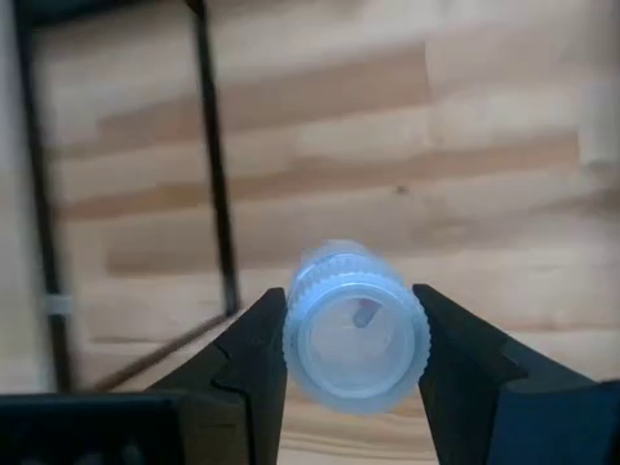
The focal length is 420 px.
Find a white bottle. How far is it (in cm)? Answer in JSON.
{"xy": [355, 342], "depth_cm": 9.3}
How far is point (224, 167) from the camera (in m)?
0.280
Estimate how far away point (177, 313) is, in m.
0.291
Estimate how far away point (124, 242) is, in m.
0.300
